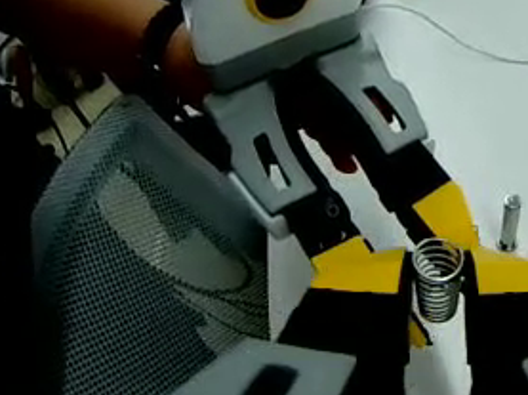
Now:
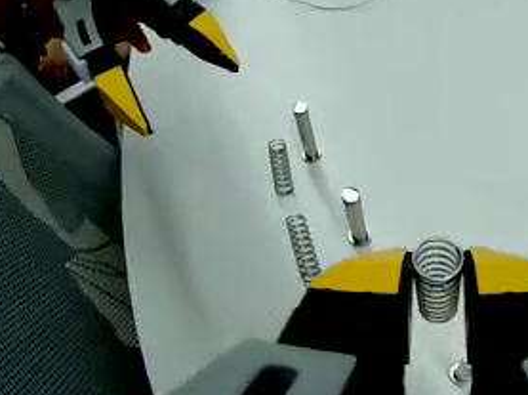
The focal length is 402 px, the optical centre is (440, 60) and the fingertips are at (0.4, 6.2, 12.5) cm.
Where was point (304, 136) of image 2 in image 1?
[506, 229]
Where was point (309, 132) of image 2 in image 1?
[514, 227]
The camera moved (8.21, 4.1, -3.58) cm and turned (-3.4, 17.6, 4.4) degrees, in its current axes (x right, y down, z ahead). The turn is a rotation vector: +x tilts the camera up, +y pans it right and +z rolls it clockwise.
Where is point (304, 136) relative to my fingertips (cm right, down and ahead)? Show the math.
Match in image 1: (506, 229)
Lens distortion: too large to triangulate
Depth ≈ 30.5 cm
Right of the camera ≈ -10.9 cm
Down from the camera ≈ 6.0 cm
From the fingertips = (right, down, depth) - fingertips = (-10.9, 6.0, 30.5) - (0.4, 6.2, 12.5) = (-11.3, -0.2, 18.0) cm
Between the fingers? no
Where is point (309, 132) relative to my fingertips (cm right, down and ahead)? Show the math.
Match in image 1: (514, 227)
Lens distortion: too large to triangulate
Depth ≈ 30.3 cm
Right of the camera ≈ -10.3 cm
Down from the camera ≈ 5.7 cm
From the fingertips = (right, down, depth) - fingertips = (-10.3, 5.7, 30.3) - (0.4, 6.2, 12.5) = (-10.7, -0.5, 17.8) cm
Between the fingers? no
